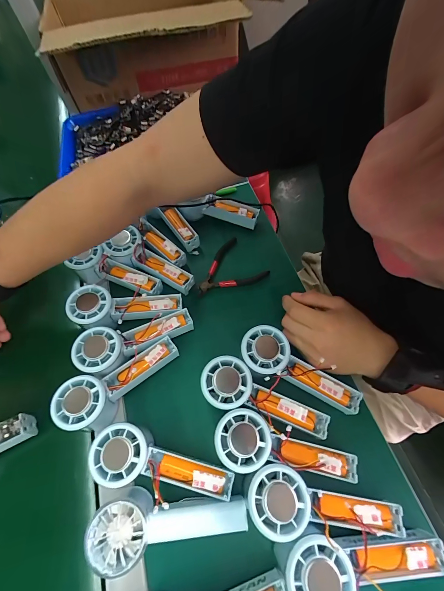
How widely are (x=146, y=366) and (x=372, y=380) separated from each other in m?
0.285

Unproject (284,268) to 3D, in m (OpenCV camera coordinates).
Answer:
(0.101, -0.043, 0.418)

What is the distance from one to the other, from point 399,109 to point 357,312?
0.225 metres

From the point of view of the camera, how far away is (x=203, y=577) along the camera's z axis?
267 millimetres

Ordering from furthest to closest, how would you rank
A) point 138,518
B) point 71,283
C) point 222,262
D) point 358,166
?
point 71,283
point 222,262
point 358,166
point 138,518

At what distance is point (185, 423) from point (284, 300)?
0.205 meters

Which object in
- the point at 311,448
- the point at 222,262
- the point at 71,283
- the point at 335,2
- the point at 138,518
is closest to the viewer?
the point at 335,2

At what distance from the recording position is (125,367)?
1.095 ft

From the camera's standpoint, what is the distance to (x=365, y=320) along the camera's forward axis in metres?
0.314

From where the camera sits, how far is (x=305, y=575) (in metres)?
0.214

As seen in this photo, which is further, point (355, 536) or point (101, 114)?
point (101, 114)

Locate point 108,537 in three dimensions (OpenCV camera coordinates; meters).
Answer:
(-0.104, 0.223, 0.239)

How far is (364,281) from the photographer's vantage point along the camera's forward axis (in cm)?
43.5

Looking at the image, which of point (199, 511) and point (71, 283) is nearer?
point (199, 511)

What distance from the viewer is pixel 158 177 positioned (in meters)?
0.271

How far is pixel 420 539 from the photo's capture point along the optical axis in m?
0.244

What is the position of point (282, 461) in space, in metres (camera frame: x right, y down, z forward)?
(0.064, 0.175, 0.273)

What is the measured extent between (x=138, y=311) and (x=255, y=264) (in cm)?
19.7

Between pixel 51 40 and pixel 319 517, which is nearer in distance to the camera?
pixel 319 517

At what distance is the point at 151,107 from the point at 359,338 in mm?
617

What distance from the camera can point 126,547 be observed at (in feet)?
0.787

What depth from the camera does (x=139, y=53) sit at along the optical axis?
495 mm

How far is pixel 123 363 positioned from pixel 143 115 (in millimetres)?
545
